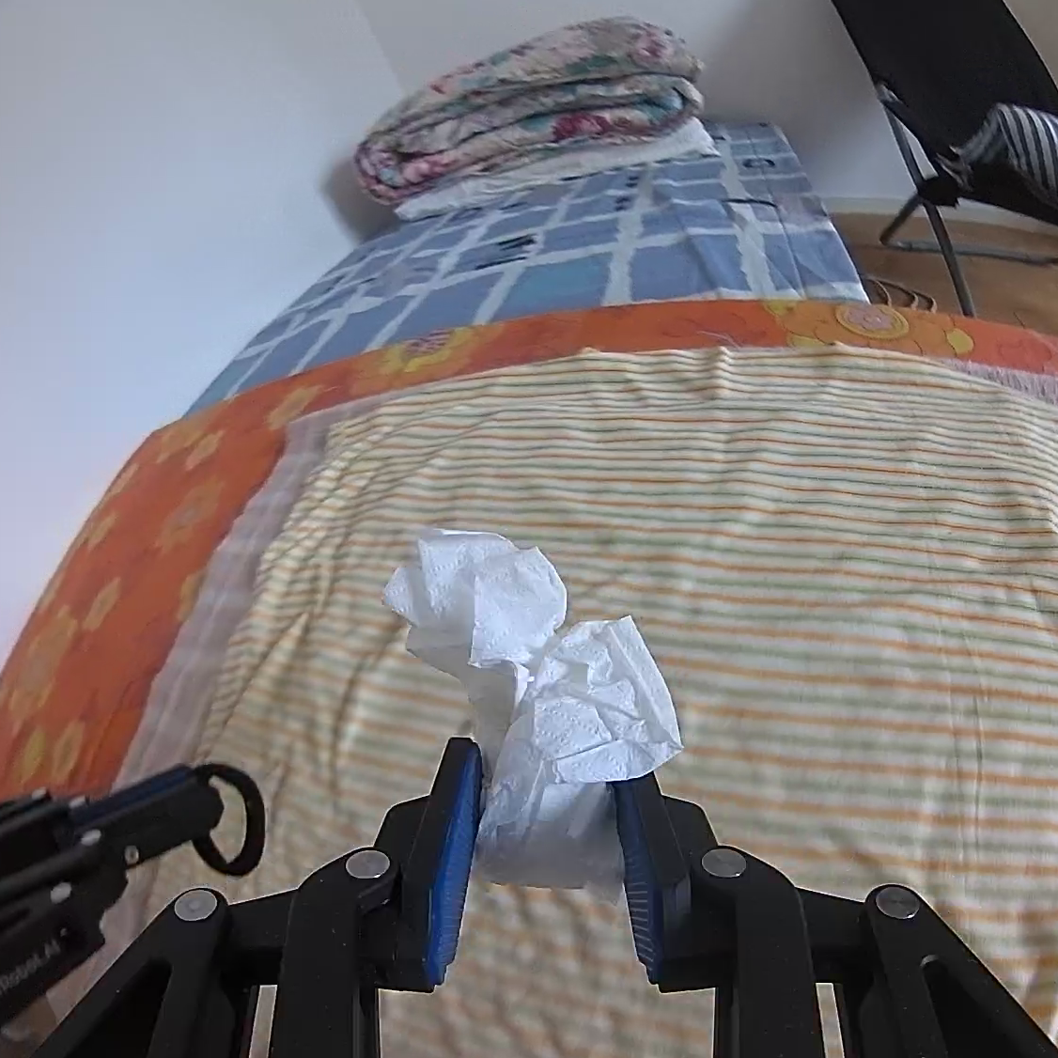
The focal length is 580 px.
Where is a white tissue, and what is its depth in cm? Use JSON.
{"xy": [575, 712], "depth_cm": 10.7}
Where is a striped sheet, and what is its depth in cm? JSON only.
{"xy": [904, 589], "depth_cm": 22.1}
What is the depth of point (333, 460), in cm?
40.8
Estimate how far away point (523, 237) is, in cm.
72.4
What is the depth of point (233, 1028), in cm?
4.9
